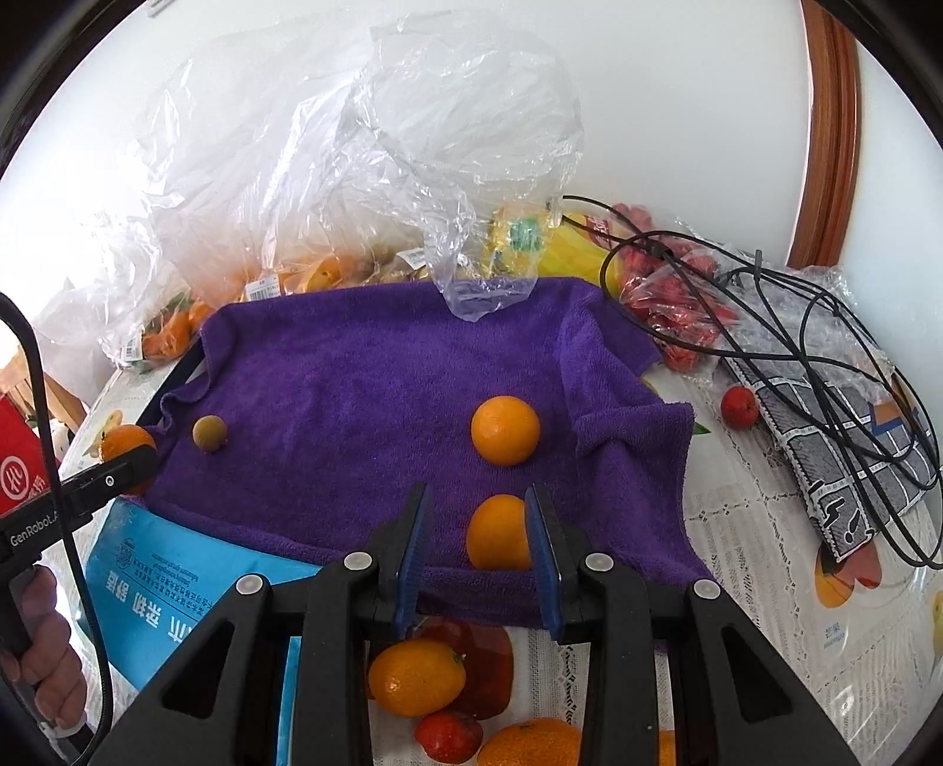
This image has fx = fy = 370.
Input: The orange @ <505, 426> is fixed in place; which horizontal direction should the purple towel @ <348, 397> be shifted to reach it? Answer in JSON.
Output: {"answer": "right"}
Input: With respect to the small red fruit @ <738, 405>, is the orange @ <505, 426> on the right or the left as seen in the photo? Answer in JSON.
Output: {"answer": "left"}
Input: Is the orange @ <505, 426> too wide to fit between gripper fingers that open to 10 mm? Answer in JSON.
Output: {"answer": true}
